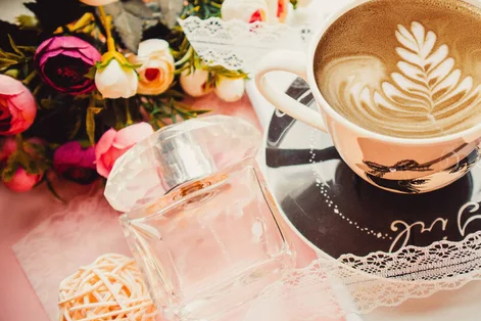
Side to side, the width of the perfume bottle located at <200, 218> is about 8 cm.
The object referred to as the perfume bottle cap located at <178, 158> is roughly 8 cm long.
